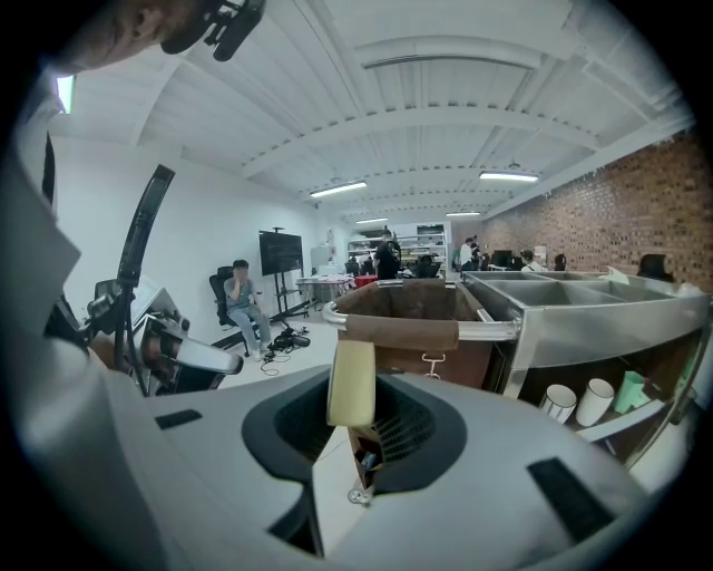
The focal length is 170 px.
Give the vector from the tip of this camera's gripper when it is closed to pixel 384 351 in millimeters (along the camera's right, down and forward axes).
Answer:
(54, 61, 152)

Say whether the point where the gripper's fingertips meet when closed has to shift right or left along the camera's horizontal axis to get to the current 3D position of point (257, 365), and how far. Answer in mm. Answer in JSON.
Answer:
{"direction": "left", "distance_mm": 1294}

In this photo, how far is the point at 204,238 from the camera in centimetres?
204.0

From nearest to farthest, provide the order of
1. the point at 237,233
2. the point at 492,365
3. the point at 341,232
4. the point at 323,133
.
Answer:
the point at 492,365 → the point at 323,133 → the point at 237,233 → the point at 341,232

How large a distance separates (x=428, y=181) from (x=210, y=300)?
188.51 inches

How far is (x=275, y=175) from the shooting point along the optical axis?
287.1 cm

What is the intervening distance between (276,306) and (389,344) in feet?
11.71

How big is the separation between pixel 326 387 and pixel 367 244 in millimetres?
4987

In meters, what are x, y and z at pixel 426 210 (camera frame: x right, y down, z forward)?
(1.946, -1.995, 4.260)

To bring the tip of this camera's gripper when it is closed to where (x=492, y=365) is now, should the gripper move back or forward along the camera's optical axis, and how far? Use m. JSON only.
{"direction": "forward", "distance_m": 0.095}

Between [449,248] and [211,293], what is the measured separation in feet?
17.60

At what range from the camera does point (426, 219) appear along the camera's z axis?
4.34 metres

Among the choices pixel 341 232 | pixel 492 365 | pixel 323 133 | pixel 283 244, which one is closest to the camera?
pixel 492 365

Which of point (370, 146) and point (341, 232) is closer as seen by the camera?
point (370, 146)

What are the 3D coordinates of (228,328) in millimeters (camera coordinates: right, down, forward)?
(-2123, 778, 2349)

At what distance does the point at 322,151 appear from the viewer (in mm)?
2397

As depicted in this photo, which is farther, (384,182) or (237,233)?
(384,182)

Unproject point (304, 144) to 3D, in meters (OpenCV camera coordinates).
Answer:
(-0.781, -2.083, 2.060)

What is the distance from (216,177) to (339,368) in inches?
143.57

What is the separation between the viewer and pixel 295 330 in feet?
9.32

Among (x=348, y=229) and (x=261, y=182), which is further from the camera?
(x=348, y=229)

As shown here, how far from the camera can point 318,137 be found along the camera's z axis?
197.5 cm

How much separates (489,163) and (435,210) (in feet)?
6.52

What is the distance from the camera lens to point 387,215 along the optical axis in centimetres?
466.6

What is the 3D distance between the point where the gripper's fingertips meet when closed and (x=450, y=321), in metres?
0.16

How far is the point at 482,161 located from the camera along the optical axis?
2.23 meters

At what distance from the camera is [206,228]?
6.764 ft
